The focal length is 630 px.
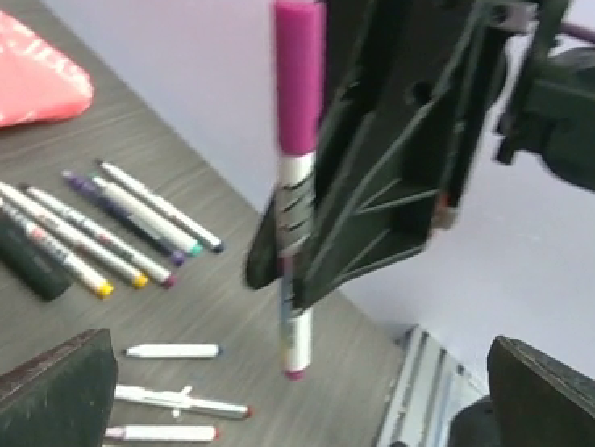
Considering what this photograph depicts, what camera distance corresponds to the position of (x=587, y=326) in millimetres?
680

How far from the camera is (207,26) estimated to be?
70.0cm

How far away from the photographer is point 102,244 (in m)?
0.490

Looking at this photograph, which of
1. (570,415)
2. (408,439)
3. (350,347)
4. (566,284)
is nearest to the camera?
(570,415)

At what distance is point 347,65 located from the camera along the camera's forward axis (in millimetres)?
222

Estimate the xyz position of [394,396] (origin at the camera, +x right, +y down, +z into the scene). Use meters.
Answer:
(0.095, 0.170, 0.609)

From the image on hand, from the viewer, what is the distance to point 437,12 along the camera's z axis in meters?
0.213

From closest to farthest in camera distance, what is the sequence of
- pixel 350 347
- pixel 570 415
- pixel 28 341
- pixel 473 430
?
1. pixel 570 415
2. pixel 28 341
3. pixel 473 430
4. pixel 350 347

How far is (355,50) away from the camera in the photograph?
22.3 cm

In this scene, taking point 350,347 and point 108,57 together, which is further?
point 108,57

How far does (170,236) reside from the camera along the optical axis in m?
0.545

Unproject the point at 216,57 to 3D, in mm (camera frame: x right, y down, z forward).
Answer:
(-88, -180, 708)

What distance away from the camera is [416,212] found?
24.5cm

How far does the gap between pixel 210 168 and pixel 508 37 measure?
0.483 m

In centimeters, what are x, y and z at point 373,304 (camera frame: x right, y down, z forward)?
(9.1, 9.8, 75.6)

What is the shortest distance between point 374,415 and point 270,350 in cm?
12.2

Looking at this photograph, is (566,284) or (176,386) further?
(566,284)

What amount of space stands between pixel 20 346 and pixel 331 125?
0.877 ft

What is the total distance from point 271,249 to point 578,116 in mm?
167

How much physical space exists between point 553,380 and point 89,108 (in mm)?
573

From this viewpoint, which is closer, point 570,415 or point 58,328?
point 570,415

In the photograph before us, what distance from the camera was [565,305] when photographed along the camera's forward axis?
682mm

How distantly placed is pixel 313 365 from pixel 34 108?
31.4 cm
